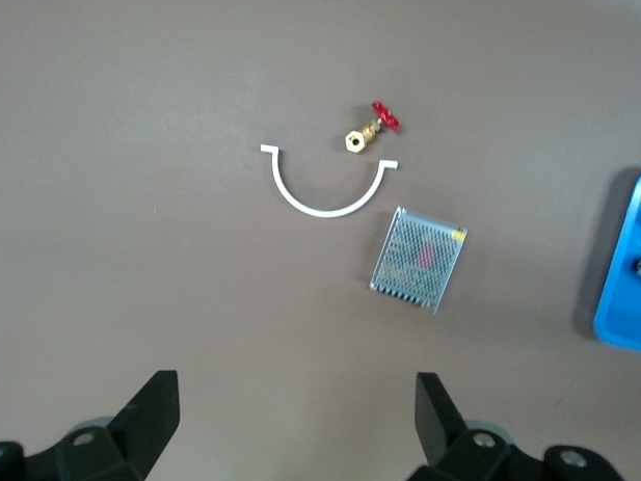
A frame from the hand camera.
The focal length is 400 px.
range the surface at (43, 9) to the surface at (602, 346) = 0.98 m
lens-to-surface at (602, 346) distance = 0.61 m
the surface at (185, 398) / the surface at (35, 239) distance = 0.35 m
